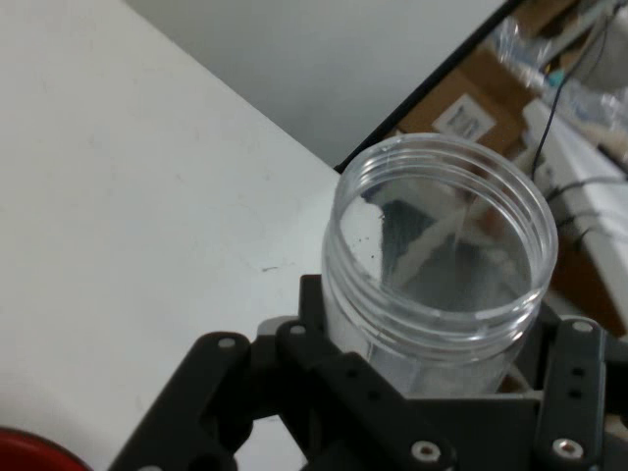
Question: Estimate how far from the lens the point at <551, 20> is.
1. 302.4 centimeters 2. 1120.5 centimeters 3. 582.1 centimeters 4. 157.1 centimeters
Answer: 4

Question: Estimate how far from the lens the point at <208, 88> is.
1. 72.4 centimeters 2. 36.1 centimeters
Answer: 1

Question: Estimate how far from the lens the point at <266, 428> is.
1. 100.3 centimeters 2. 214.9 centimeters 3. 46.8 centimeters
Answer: 3

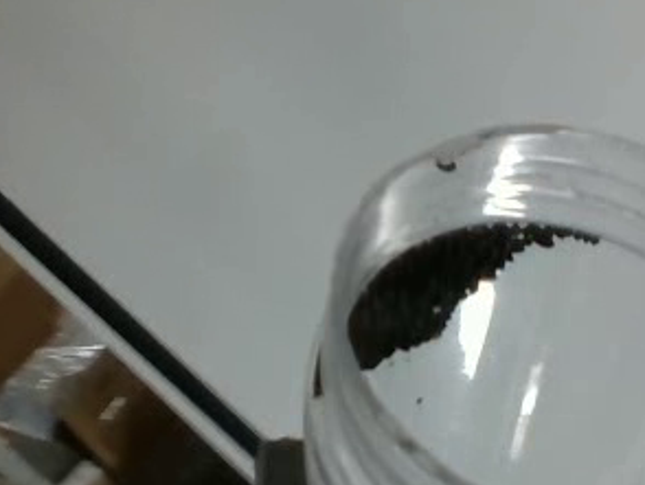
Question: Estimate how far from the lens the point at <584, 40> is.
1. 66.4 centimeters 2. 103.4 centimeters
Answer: 2

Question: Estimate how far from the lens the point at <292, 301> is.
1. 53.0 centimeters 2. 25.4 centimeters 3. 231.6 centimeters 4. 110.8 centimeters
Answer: 4

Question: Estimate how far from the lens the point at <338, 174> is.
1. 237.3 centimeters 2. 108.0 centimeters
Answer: 2

